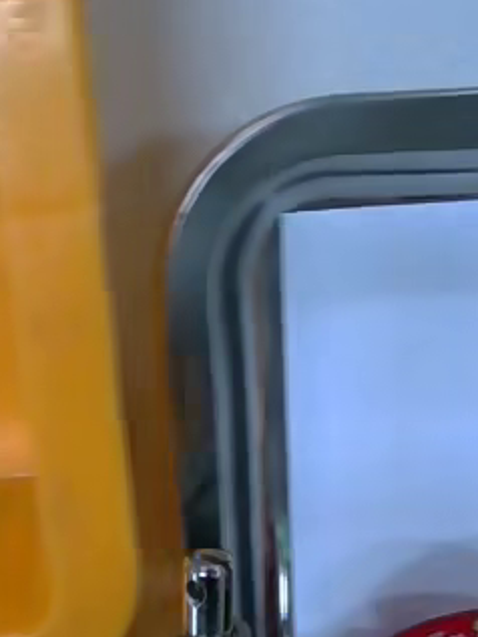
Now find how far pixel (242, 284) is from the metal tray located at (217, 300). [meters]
About 0.014m, straight-line.
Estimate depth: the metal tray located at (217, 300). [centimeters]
I'd say 17.5cm.
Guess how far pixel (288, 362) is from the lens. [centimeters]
Around 20.3cm.
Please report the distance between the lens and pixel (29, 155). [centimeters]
Pixel (29, 155) sits about 12.4cm away.
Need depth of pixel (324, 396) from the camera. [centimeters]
That's 20.6cm.
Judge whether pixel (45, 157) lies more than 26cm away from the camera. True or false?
False.
